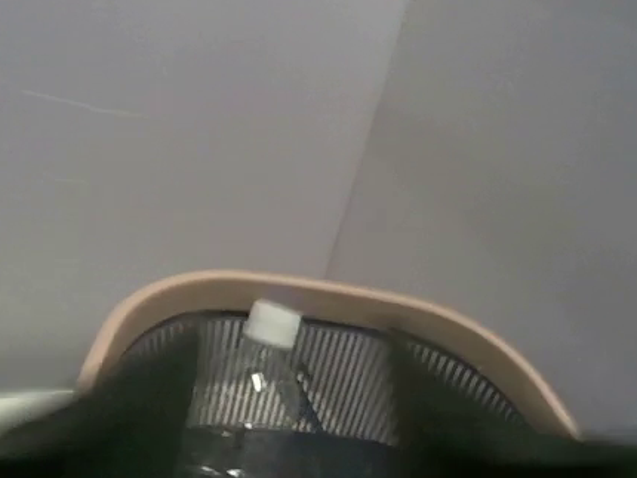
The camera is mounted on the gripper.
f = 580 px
Operator: I want to know how far pixel column 70, row 262 is from the camera.
Options: 135 centimeters | 62 centimeters
Robot: 62 centimeters
Operator: Estimate the distance between the camera and pixel column 219, row 129.
Options: 61 centimeters | 123 centimeters
Robot: 61 centimeters
Operator: Who's closer to the camera, pixel column 302, row 172 or pixel column 219, row 307?
Options: pixel column 302, row 172 | pixel column 219, row 307
Robot: pixel column 219, row 307
